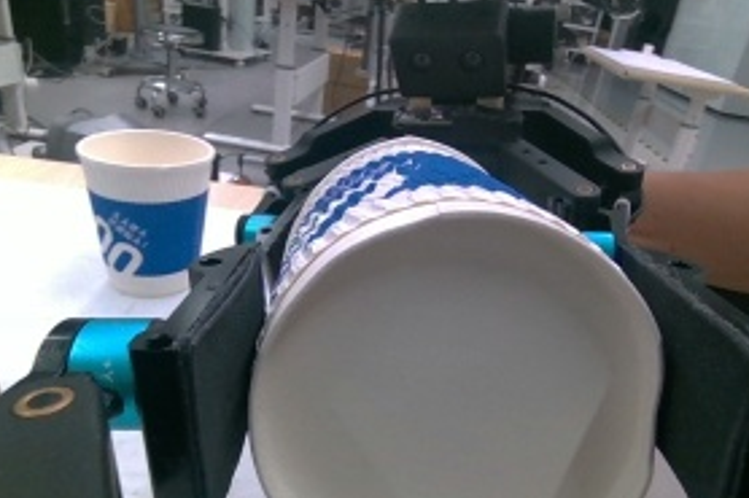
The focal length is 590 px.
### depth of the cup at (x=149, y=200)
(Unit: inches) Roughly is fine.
13 inches

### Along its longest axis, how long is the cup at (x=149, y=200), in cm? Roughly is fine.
11 centimetres

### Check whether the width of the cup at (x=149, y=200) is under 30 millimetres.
no

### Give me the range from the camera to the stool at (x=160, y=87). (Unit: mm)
3175 millimetres

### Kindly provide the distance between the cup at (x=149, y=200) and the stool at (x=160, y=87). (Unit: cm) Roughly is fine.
320 centimetres

